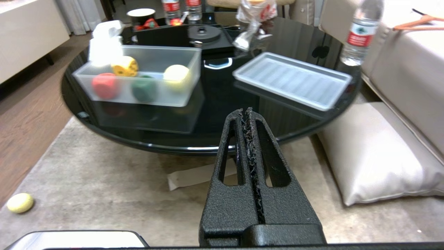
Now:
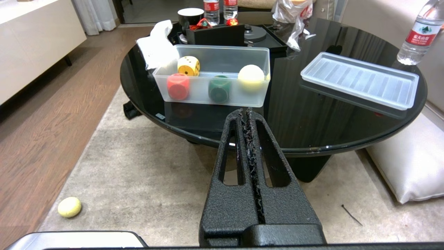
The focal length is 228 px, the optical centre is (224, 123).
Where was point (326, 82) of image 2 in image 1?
[258, 82]
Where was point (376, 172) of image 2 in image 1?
[331, 173]
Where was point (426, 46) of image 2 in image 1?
[365, 47]
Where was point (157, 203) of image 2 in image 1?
[108, 200]
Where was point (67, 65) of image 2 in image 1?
[48, 65]
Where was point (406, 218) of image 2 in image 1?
[352, 220]
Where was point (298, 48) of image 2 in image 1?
[246, 48]
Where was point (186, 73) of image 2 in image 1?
[119, 72]
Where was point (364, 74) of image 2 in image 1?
[301, 75]
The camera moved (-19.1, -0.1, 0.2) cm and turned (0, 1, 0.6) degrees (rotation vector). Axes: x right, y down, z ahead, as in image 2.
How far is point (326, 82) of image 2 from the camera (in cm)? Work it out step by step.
Same point in image 1: (258, 82)
Lens distortion: small
Corrected for the turn = (258, 82) rotated by (0, -1, -0.6) degrees = (254, 82)
Parallax in x = 254 - 326 = -72 px
Pixels from centre = 254 - 224 = 30 px
Depth = (focal length * move right - pixels from centre * move ahead) / parallax = (228 * (-19.1) - 30 * 0.2) / (-72) = (-4354.8 - 6) / (-72) = -4360.8 / (-72) = 60.6 cm
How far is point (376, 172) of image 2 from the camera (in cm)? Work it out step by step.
Same point in image 1: (331, 173)
Lens distortion: small
Corrected for the turn = (331, 173) rotated by (0, -1, -0.6) degrees = (327, 172)
Parallax in x = 327 - 376 = -49 px
Pixels from centre = 327 - 224 = 103 px
Depth = (focal length * move right - pixels from centre * move ahead) / parallax = (228 * (-19.1) - 103 * 0.2) / (-49) = (-4354.8 - 20.6) / (-49) = -4375.4 / (-49) = 89.3 cm
